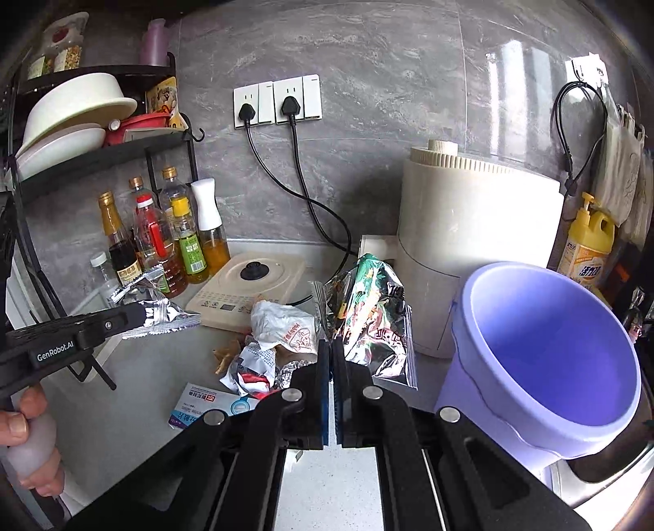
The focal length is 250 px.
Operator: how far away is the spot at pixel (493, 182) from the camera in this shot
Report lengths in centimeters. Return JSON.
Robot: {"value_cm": 18.0}
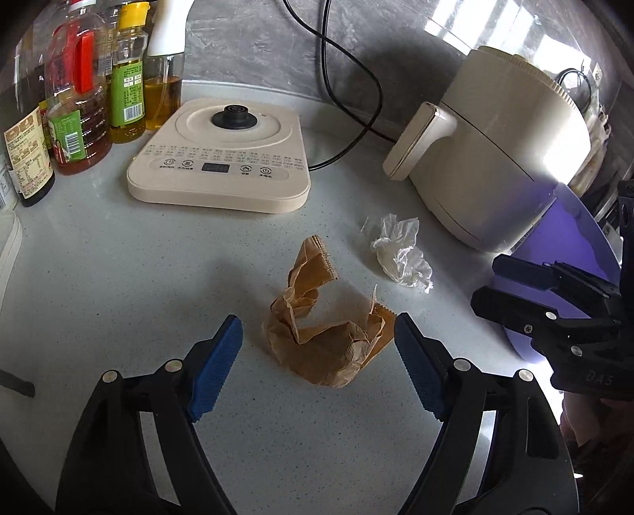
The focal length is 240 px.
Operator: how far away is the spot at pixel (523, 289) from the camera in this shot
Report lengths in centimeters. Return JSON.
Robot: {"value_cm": 19.2}
